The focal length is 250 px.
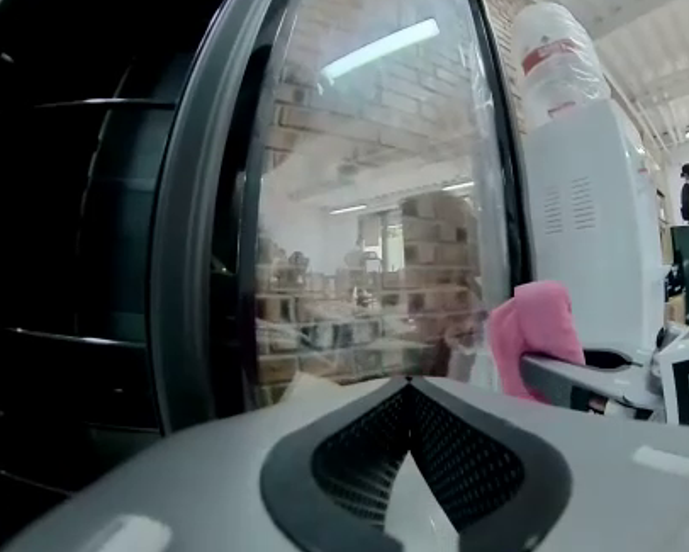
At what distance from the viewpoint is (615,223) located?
1.072ft

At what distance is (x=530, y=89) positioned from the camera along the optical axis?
1.599ft

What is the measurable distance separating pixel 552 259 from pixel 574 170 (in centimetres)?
21.8

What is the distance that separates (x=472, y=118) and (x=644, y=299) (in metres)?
0.483

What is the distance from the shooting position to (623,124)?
0.285m

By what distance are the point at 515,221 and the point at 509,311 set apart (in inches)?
6.02

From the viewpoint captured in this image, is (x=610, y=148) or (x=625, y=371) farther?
(x=610, y=148)

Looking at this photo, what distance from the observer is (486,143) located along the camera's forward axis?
28.4 cm

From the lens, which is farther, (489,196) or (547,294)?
(489,196)

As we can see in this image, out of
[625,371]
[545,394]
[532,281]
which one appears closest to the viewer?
[625,371]

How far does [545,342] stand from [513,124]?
310 mm

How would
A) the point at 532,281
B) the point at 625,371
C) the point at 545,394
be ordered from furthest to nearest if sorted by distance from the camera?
the point at 532,281 > the point at 545,394 > the point at 625,371

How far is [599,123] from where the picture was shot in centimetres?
31.7

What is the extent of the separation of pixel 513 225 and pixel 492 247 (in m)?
0.043

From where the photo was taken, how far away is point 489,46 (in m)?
0.284

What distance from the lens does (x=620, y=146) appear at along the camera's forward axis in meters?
0.288

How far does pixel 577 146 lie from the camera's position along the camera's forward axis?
37.8 centimetres

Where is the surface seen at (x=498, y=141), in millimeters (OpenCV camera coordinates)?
(205, -187, 282)

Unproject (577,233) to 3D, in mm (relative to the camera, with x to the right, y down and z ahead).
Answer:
(505, -87, 408)

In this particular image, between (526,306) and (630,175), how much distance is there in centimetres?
46.7

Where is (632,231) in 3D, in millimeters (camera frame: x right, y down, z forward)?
(548, -77, 296)

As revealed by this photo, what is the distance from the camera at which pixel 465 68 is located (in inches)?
11.06
